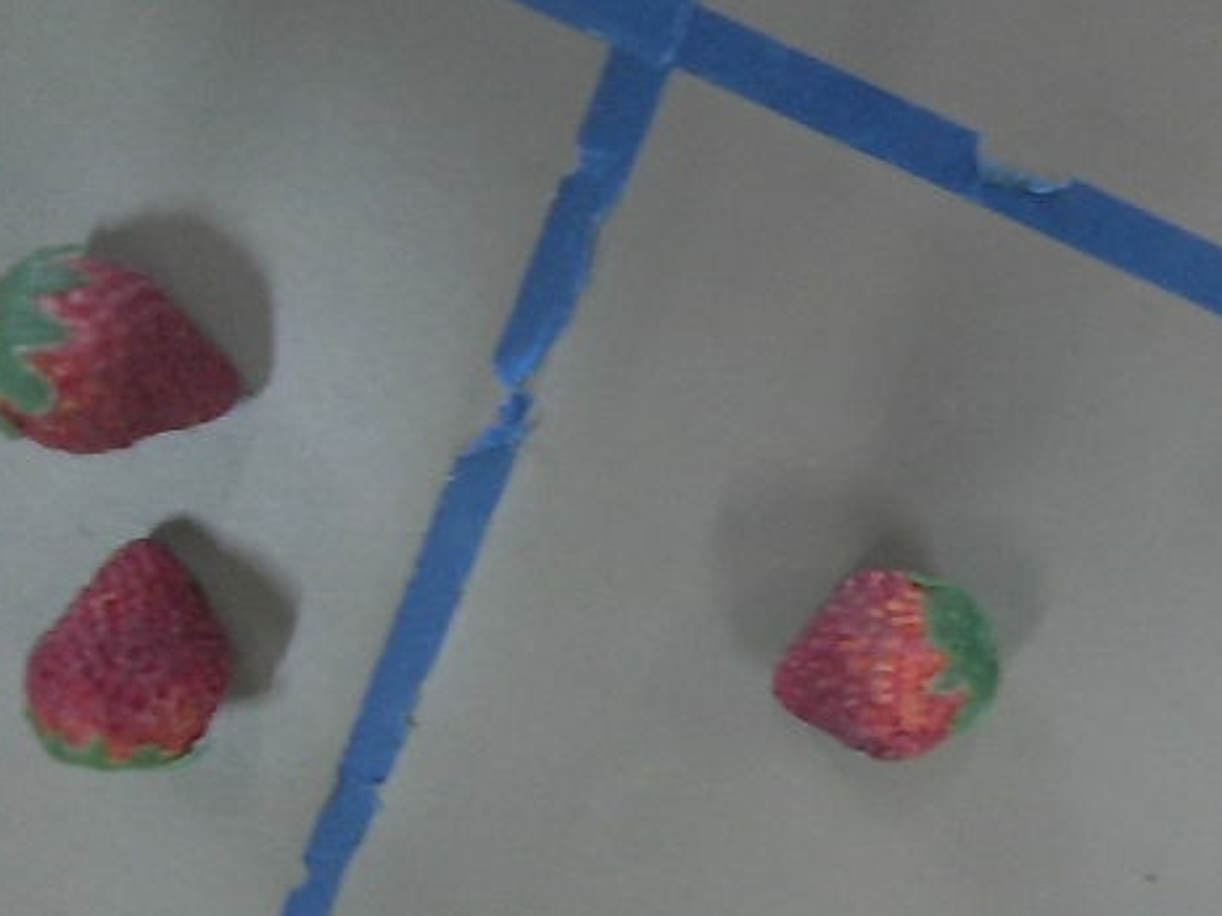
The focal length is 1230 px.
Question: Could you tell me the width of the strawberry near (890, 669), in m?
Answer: 0.030 m

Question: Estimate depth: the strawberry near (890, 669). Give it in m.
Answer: That's 0.197 m.

